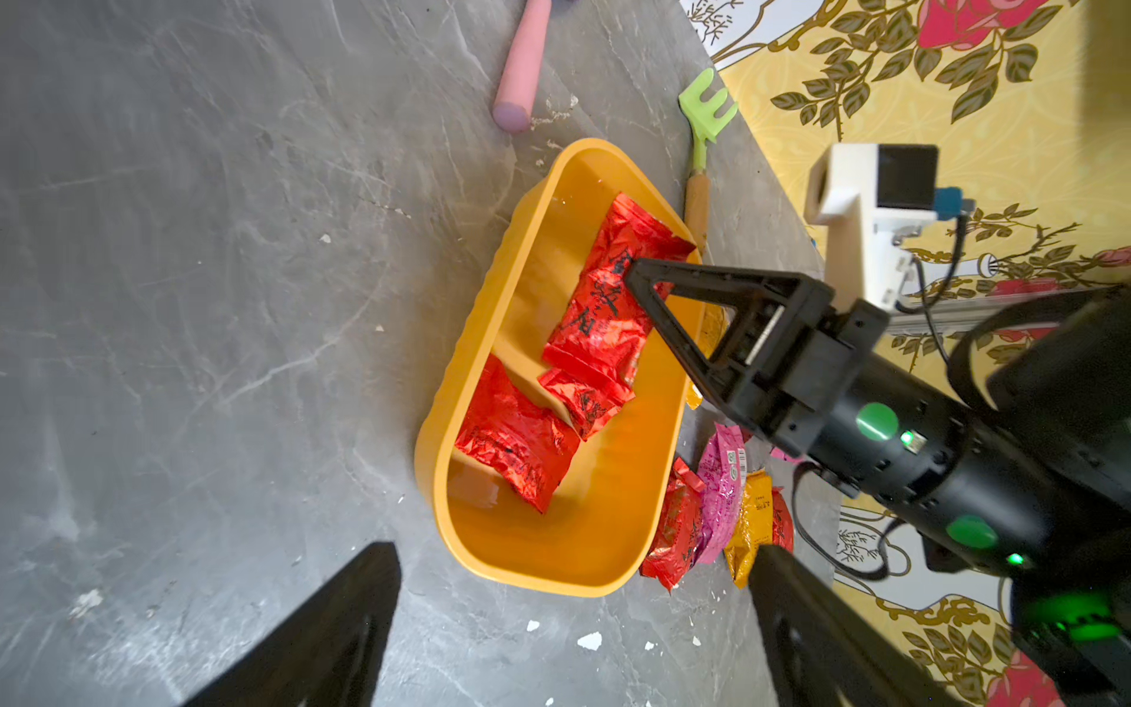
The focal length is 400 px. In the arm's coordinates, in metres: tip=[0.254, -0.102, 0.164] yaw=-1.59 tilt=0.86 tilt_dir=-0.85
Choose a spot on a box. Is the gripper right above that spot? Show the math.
Box: at (582, 544)
Going straight down, the gripper lands at: (378, 458)
Offset right in the image: about 0.118 m
Offset up in the image: about -0.063 m
Image right, in the arm's axes = (cos(yaw), sin(yaw)) = (cos(-1.59), sin(-1.59)) = (-0.019, -1.000)
Image up, in the arm's axes = (-sin(yaw), cos(yaw)) = (1.000, -0.019)
Move = offset right * image right + offset up * image up = 0.118 * (-0.019, -1.000) + (-0.063) * (1.000, -0.019) = (-0.065, -0.117) m
New position = tip + move = (0.254, -0.102) + (-0.065, -0.117) = (0.189, -0.219) m
Distance to move = sqrt((-0.065)^2 + (-0.117)^2) = 0.134 m
Lined up (within 0.02 m)? 0.134 >= 0.02, so no
